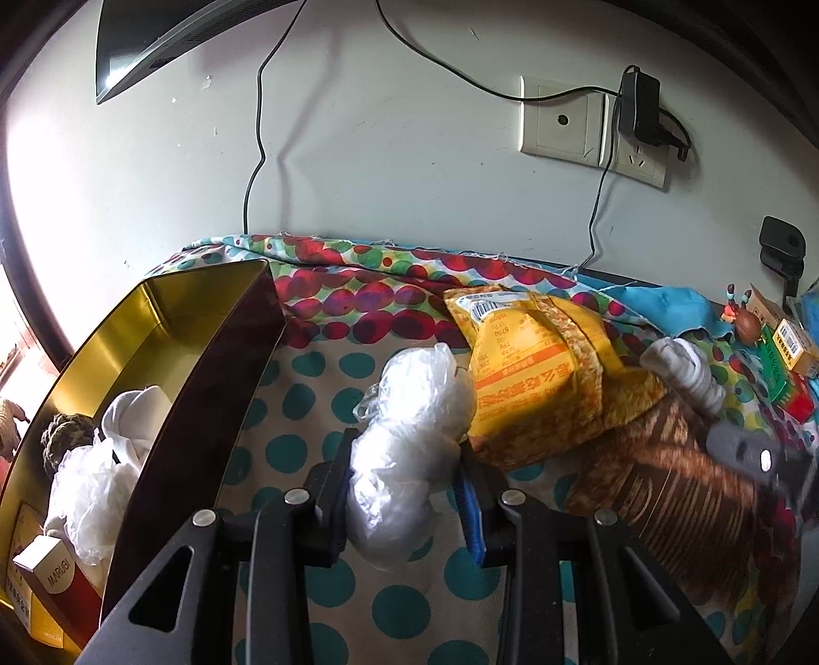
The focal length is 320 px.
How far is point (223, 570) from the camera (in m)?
0.052
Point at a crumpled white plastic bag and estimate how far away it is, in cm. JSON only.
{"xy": [409, 435], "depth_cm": 9.0}
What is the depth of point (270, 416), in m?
0.172
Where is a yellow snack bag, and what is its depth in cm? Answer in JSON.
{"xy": [532, 374], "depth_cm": 13.5}
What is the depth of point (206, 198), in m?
0.342
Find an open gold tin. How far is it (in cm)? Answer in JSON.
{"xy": [169, 316], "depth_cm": 24.0}
